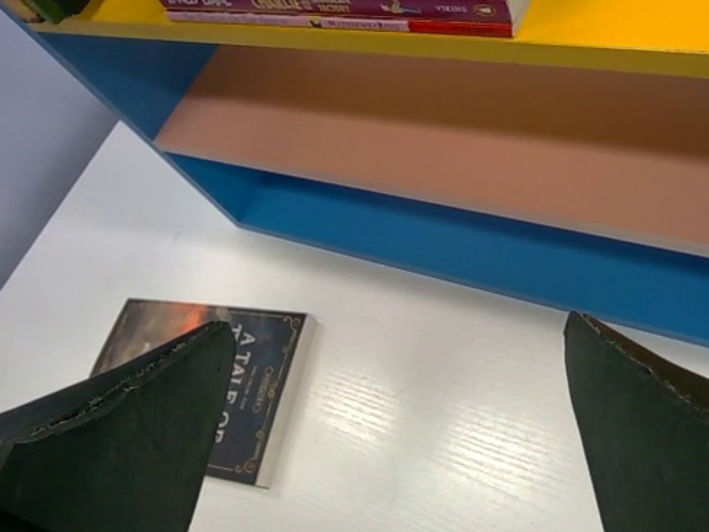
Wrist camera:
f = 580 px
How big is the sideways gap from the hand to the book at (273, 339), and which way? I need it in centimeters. left by 11.7 centimetres
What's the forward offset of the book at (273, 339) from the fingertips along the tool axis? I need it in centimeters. approximately 18.3 centimetres
